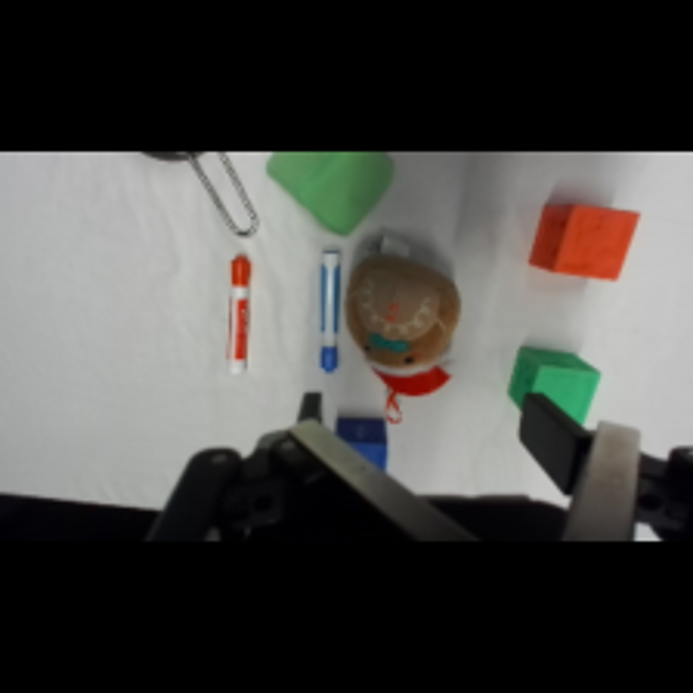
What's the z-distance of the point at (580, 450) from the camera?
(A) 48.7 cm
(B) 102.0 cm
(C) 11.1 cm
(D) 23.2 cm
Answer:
C
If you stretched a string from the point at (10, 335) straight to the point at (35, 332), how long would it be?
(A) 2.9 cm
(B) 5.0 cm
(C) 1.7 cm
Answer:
A
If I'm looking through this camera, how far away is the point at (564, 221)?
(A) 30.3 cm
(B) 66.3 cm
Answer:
A
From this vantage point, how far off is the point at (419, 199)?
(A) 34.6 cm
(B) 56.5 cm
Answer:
A
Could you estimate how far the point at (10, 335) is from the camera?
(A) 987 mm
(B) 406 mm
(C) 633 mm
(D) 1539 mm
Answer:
B
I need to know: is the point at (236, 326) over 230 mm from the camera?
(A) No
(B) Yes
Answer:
B
